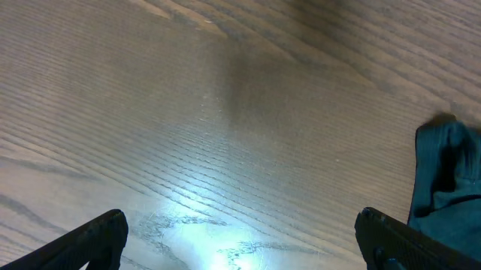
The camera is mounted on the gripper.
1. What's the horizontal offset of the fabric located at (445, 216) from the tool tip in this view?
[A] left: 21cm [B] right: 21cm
[B] right: 21cm
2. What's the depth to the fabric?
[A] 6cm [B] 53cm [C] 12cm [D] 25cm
[D] 25cm
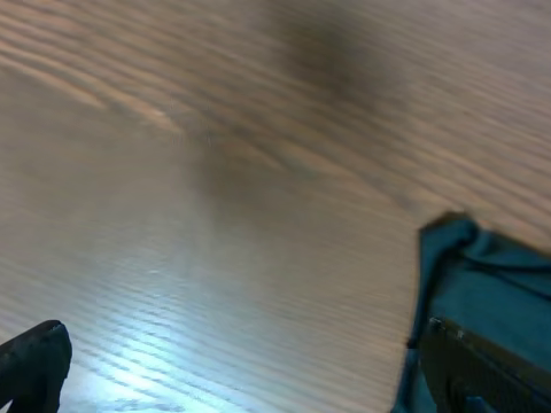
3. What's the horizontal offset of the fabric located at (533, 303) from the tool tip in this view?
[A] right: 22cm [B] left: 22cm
[A] right: 22cm
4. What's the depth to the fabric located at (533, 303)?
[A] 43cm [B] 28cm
[B] 28cm
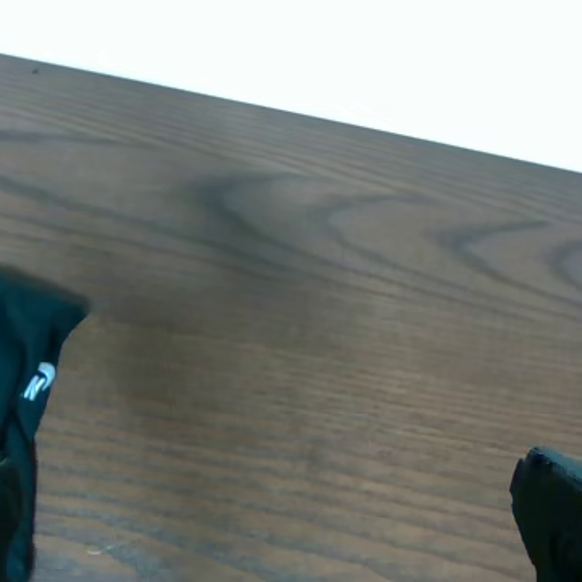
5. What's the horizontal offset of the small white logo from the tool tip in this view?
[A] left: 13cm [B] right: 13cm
[A] left: 13cm
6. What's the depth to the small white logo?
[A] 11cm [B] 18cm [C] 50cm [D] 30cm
[D] 30cm
